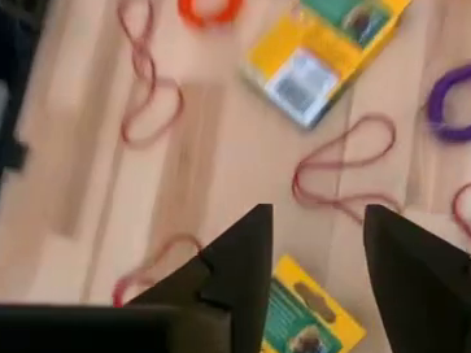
fingertip plane to the crayon box at <305, 331>: 4in
the crayon box at <305, 331> vertical offset from gripper line, tool frame: Down 6in
